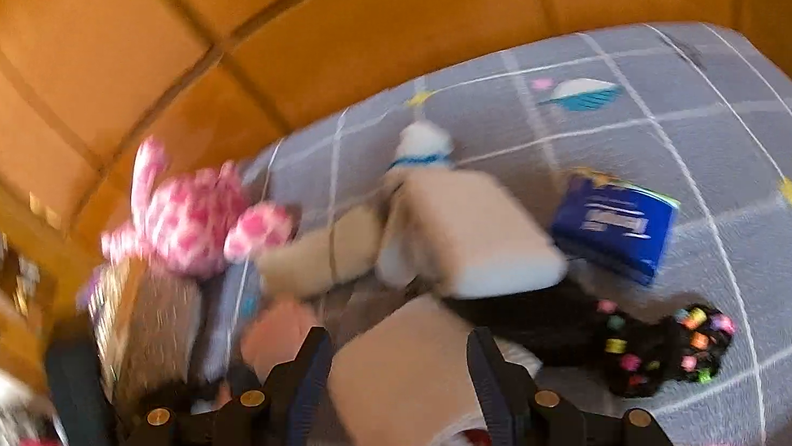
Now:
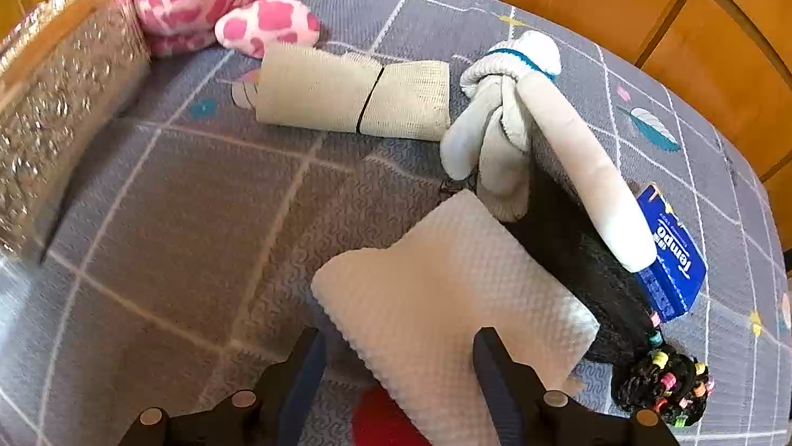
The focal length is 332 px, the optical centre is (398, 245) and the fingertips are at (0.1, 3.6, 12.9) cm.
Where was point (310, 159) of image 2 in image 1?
[320, 316]
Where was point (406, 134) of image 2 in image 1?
[366, 270]
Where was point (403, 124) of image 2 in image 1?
[361, 263]
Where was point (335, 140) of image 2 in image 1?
[331, 295]
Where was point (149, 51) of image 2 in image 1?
[194, 283]
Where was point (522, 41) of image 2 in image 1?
[403, 144]
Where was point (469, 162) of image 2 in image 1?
[408, 267]
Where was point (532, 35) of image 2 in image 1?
[409, 133]
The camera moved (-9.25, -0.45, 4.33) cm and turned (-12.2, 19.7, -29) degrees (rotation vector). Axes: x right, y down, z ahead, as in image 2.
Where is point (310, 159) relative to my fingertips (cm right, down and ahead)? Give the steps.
In image 1: (320, 316)
Lens distortion: small
With the camera's turn undone = (320, 316) rotated by (12.2, -19.7, 29) degrees = (178, 167)
Parallax in x = 178 - 310 = -132 px
Pixels from centre = 178 - 398 = -220 px
Depth = (focal length * move right - pixels from centre * move ahead) / parallax = (332 * (-9.25) - (-220) * 4.33) / (-132) = (-3071 - (-952.6)) / (-132) = -2118.4 / (-132) = 16.0 cm
Right of the camera ≈ -4.5 cm
Down from the camera ≈ -4.4 cm
From the fingertips = (right, down, depth) - fingertips = (-4.5, -4.4, 16.0) - (0.1, 3.6, 12.9) = (-4.6, -8.0, 3.1) cm
Would closing now pinch that exact spot? no
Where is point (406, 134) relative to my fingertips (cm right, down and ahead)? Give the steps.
In image 1: (366, 270)
Lens distortion: small
With the camera's turn undone = (366, 270) rotated by (12.2, -19.7, 29) degrees = (255, 148)
Parallax in x = 255 - 406 = -151 px
Pixels from centre = 255 - 398 = -143 px
Depth = (focal length * move right - pixels from centre * move ahead) / parallax = (332 * (-9.25) - (-143) * 4.33) / (-151) = (-3071 - (-619.19)) / (-151) = -2451.81 / (-151) = 16.2 cm
Right of the camera ≈ 0.4 cm
Down from the camera ≈ -5.6 cm
From the fingertips = (right, down, depth) - fingertips = (0.4, -5.6, 16.2) - (0.1, 3.6, 12.9) = (0.3, -9.2, 3.3) cm
Would closing now pinch that exact spot? no
